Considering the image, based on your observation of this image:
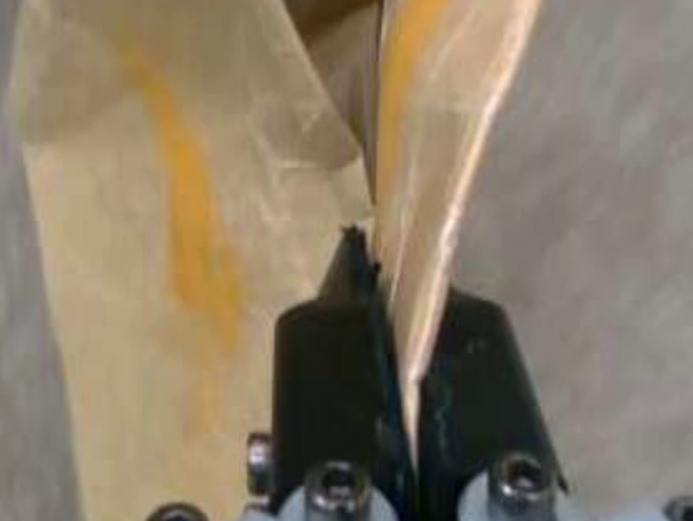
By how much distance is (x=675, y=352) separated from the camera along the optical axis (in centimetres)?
25.0

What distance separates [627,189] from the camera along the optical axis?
0.872ft

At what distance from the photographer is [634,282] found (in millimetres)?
257

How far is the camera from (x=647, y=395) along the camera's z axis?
0.811 ft

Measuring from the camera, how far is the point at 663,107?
273 millimetres

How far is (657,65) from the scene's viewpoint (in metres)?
0.277

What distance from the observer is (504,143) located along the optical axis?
27.5 cm

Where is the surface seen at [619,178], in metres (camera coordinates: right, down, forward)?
(0.088, -0.020, 0.268)

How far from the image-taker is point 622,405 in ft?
0.810

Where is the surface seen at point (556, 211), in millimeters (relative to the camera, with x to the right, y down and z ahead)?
(68, -12, 266)

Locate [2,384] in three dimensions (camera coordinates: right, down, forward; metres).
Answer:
(-0.117, 0.032, 0.267)

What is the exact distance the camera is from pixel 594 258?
26.0 centimetres

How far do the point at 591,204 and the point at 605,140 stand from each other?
1.9cm
